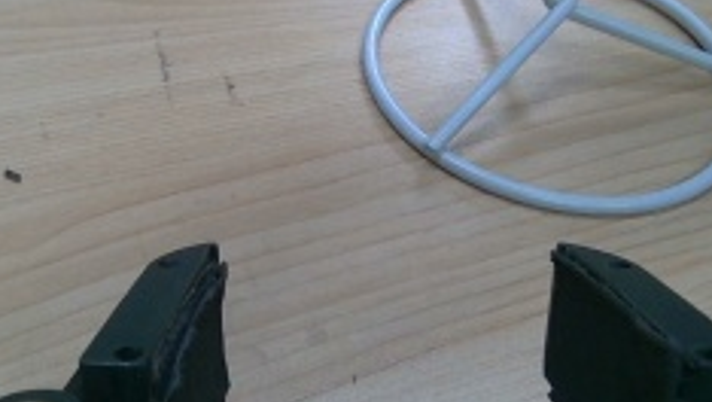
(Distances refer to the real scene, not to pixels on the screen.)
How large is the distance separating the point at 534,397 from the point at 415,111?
0.347ft

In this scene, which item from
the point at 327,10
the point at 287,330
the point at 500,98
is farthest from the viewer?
the point at 327,10

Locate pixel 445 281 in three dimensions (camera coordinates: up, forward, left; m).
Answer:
(-0.023, 0.187, -0.025)

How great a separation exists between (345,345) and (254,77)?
11.0 centimetres

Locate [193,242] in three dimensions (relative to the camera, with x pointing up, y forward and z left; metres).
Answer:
(-0.012, 0.190, 0.048)

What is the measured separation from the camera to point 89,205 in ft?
0.640

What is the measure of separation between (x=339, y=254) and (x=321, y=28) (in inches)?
4.14

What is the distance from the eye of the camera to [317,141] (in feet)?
0.718

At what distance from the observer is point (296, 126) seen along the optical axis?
22.3cm

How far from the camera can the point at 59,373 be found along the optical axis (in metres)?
0.160

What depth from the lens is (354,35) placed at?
10.08 inches

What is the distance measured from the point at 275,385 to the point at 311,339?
1.6cm

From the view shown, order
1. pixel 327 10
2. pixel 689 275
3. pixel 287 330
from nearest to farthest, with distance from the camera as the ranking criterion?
pixel 287 330
pixel 689 275
pixel 327 10

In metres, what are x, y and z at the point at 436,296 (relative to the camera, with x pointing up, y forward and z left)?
(-0.027, 0.184, -0.022)

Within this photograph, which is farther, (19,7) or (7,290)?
(19,7)

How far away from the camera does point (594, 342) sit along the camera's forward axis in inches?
3.58

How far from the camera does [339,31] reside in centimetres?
25.6

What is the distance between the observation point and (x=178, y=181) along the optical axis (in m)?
0.204

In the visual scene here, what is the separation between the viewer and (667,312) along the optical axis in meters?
0.082

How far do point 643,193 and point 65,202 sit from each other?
17.9 cm

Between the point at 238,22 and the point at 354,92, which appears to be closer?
the point at 354,92

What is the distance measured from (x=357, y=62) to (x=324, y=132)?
3.8 centimetres

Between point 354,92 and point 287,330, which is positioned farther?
point 354,92
